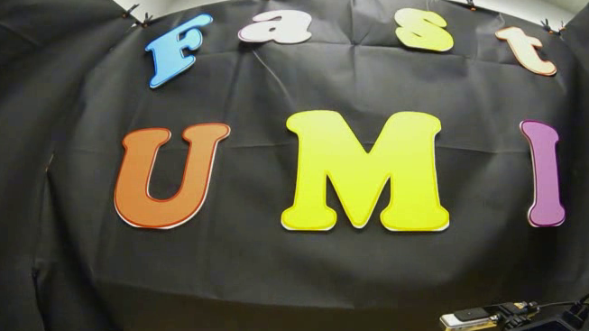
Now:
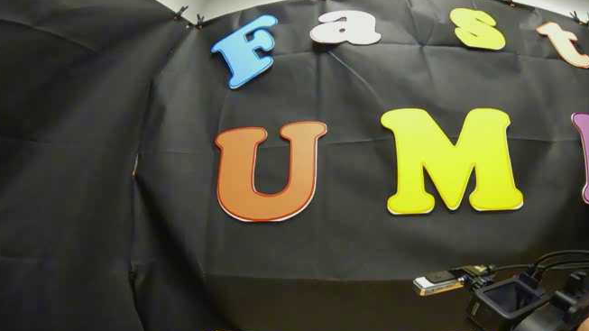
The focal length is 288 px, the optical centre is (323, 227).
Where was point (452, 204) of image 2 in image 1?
[358, 221]
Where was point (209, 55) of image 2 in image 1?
[142, 53]
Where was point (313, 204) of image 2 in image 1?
[202, 212]
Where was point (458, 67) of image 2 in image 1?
[391, 68]
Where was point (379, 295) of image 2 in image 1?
[262, 319]
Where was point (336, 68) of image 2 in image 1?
[255, 68]
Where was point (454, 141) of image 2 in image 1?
[368, 147]
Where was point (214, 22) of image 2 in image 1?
[159, 21]
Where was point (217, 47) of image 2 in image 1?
[151, 45]
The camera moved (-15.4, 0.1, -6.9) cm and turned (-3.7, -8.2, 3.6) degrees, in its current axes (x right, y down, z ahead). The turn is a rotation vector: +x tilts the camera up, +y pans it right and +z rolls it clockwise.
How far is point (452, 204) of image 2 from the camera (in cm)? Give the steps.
Match in image 1: (358, 221)
Lens distortion: too large to triangulate
Estimated depth ≈ 63.0 cm
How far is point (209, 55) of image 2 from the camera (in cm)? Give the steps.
Match in image 1: (142, 53)
Lens distortion: too large to triangulate
Estimated depth ≈ 73.0 cm
